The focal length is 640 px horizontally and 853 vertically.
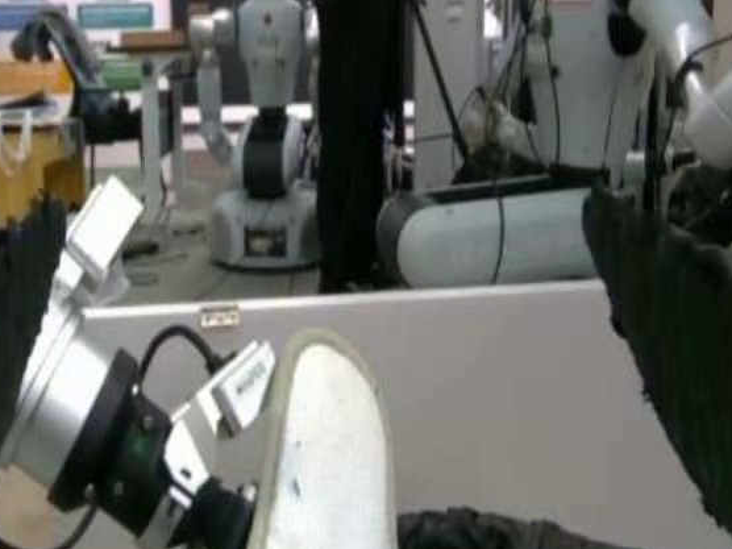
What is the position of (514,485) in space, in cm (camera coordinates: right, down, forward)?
(18.3, 19.9, 86.1)

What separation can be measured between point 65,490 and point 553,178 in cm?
127.4

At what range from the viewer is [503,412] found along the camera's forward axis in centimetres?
84.1

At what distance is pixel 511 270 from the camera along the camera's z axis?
143.2 centimetres

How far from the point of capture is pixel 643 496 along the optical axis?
90.6 cm

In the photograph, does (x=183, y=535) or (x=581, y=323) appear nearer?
(x=183, y=535)

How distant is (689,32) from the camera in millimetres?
1200

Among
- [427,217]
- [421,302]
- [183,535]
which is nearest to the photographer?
[183,535]

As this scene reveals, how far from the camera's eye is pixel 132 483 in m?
0.35

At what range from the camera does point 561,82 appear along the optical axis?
1426 millimetres

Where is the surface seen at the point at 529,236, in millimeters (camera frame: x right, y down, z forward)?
(339, -63, 1417)

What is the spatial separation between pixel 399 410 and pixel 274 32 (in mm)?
2143

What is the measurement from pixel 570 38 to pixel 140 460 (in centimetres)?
127.1

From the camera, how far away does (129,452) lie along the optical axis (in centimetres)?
34.8

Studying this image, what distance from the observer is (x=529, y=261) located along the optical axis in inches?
55.99

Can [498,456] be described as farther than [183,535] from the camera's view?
Yes

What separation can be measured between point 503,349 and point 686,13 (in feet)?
2.29
